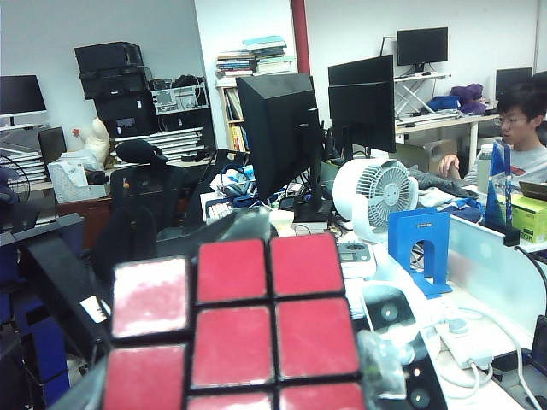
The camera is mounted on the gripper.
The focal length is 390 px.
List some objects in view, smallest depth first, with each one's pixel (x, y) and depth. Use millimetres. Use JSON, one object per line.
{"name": "blue bookend", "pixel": [406, 228], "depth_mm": 941}
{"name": "green box", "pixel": [529, 215], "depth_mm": 977}
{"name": "white fan", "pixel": [365, 191], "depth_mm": 1070}
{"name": "black monitor", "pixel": [283, 129], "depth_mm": 1256}
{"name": "white bottle", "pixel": [484, 159], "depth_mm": 1498}
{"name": "black monitor", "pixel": [361, 105], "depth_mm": 1684}
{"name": "black office chair", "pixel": [126, 237], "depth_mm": 1917}
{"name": "black office chair", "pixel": [156, 186], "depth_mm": 1982}
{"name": "white chicken figurine", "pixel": [95, 139], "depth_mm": 3312}
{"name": "black monitor", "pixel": [20, 95], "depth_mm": 3317}
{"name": "black monitor", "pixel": [417, 48], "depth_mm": 3595}
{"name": "purple bag", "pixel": [468, 96], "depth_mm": 3752}

